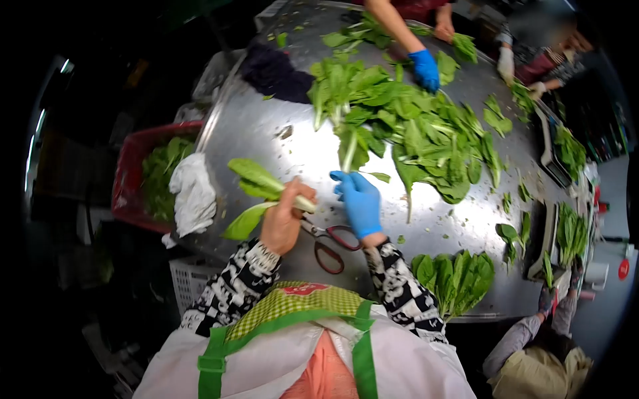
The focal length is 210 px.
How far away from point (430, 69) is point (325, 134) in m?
0.386

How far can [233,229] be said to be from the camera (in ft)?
0.951

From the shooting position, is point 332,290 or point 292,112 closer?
point 332,290

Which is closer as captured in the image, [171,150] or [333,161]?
[333,161]

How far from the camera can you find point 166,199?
0.736 metres

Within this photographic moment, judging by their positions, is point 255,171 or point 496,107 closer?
point 255,171

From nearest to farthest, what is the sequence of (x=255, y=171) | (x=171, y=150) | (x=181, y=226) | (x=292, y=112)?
(x=255, y=171)
(x=181, y=226)
(x=292, y=112)
(x=171, y=150)

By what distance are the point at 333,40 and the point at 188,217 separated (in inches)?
27.94

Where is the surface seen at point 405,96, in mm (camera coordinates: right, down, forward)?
(203, -280, 481)

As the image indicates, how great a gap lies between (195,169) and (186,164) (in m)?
0.036

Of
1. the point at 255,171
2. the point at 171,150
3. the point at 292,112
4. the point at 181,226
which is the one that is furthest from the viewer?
the point at 171,150

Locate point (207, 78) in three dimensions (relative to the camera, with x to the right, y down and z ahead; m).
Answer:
(-0.910, -0.891, 1.113)

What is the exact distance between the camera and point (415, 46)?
435 millimetres

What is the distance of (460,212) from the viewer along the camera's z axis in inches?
19.76

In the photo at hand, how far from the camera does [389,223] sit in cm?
49.6

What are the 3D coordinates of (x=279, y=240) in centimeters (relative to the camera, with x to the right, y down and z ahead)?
(-7.9, 6.4, 30.3)

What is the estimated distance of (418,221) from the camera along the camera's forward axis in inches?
19.59

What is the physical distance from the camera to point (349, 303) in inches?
11.63

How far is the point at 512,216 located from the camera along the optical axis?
505 millimetres

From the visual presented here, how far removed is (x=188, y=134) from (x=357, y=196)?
72.4 centimetres

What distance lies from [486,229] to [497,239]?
0.232 feet

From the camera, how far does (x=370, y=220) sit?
13.22 inches

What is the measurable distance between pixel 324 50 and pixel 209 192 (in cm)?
57.0
